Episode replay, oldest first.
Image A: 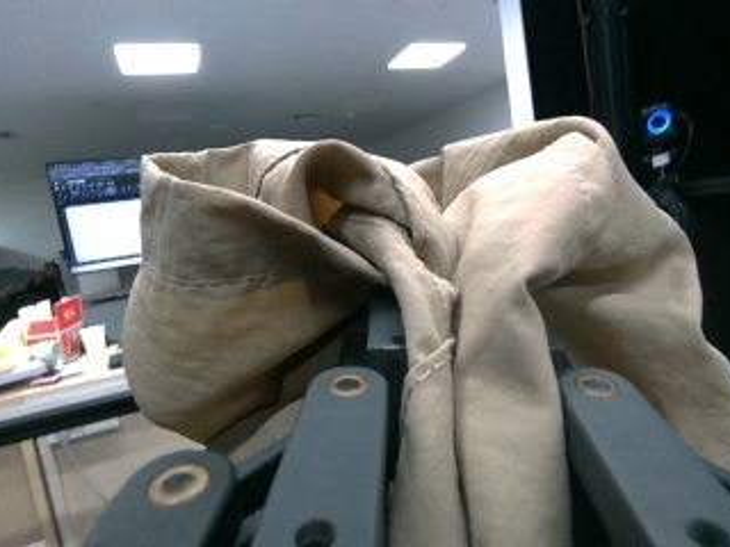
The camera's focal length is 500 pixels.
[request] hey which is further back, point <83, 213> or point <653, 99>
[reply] point <83, 213>
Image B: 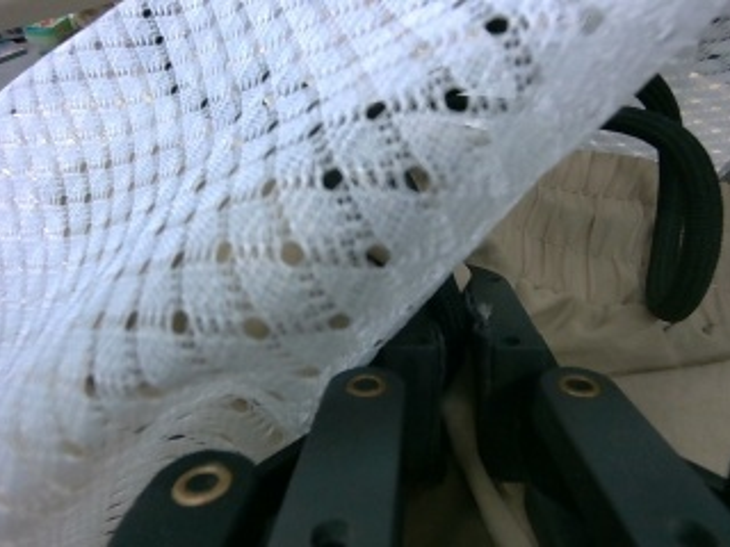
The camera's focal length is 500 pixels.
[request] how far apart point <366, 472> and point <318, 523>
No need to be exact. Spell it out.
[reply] one centimetre
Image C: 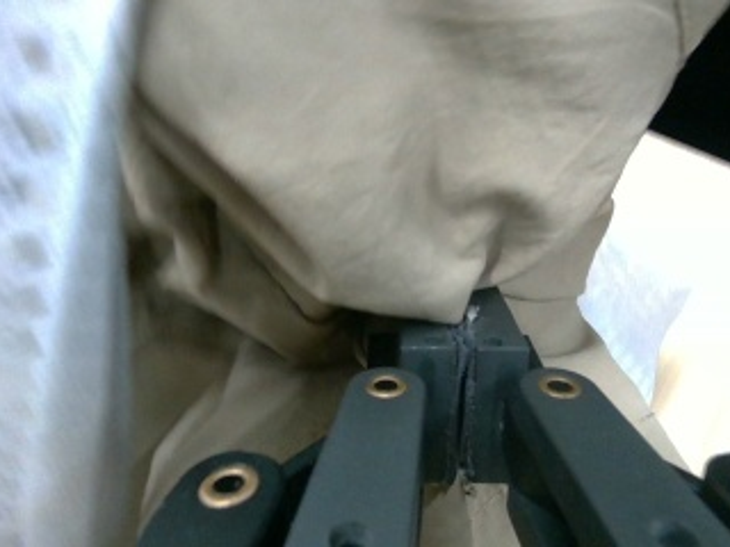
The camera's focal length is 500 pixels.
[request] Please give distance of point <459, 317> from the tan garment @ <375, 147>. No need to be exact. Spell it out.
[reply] four centimetres
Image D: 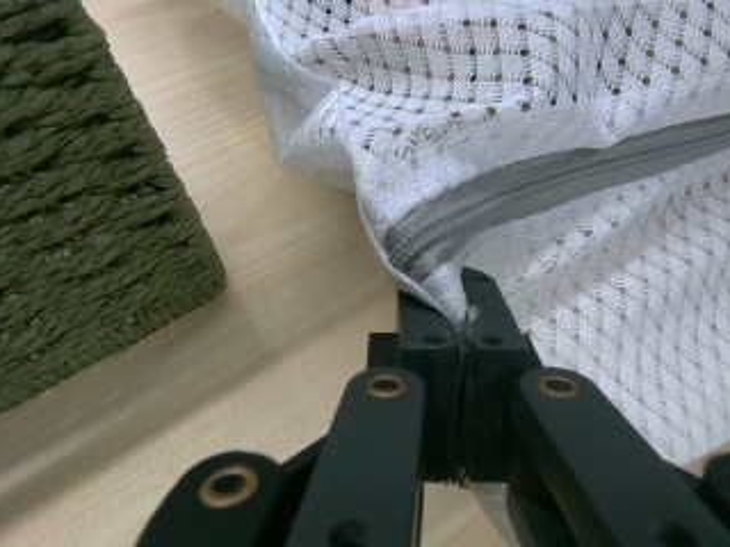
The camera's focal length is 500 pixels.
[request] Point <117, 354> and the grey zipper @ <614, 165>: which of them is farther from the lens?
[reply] point <117, 354>
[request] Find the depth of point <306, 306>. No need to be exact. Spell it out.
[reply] eighteen centimetres
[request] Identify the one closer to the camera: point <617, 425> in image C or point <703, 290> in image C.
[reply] point <617, 425> in image C
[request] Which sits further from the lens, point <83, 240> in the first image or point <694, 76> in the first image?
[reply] point <83, 240> in the first image
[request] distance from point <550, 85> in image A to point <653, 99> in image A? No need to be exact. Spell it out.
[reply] twenty-seven centimetres
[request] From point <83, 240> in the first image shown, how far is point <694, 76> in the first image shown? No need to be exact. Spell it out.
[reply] five hundred eighteen centimetres
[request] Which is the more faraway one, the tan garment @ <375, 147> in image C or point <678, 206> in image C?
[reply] point <678, 206> in image C
